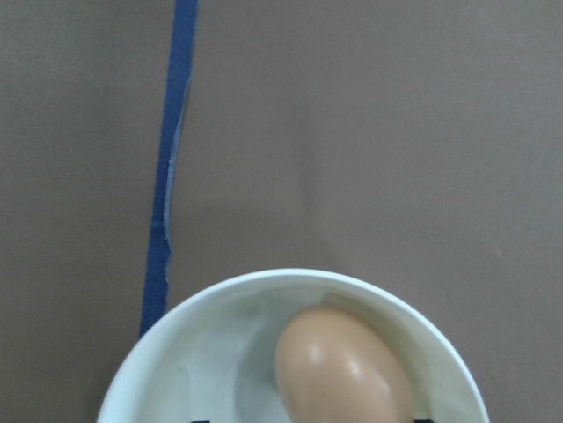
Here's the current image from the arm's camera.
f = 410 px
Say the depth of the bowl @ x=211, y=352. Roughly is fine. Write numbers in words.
six inches
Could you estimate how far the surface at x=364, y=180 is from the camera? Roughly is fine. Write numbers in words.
seven inches
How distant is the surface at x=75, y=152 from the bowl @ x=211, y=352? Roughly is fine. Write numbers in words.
four inches
